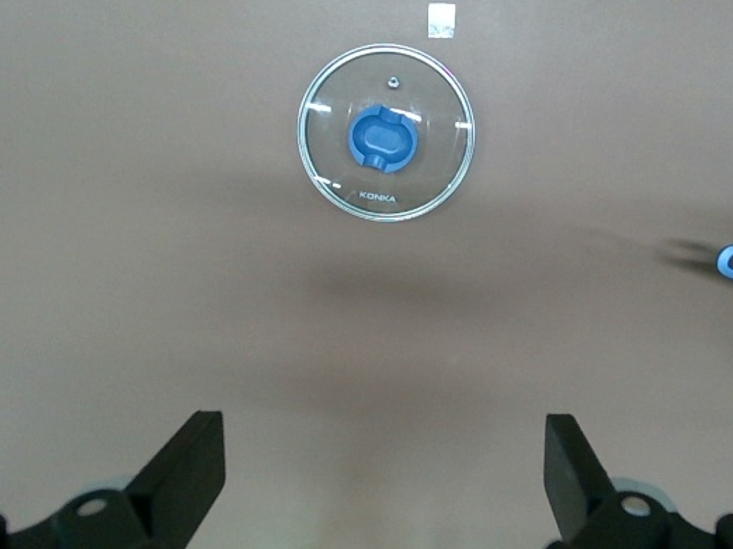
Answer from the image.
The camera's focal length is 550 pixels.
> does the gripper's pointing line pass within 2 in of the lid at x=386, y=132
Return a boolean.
false
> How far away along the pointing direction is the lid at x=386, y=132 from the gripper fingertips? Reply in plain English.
Along where the gripper points, the separation between its tips and the lid at x=386, y=132 is 36.0 cm.
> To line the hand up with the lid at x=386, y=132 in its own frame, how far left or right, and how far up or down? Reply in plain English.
Aligning the claw with the lid at x=386, y=132 in the gripper frame takes 2.3 cm left and 11.2 cm up.
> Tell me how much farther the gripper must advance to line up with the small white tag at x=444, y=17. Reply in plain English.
Along where the gripper points, the separation between its tips and the small white tag at x=444, y=17 is 36.2 cm.
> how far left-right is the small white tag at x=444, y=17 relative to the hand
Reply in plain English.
I need to move sideways to line up with the small white tag at x=444, y=17, and the move is 3.1 cm right.
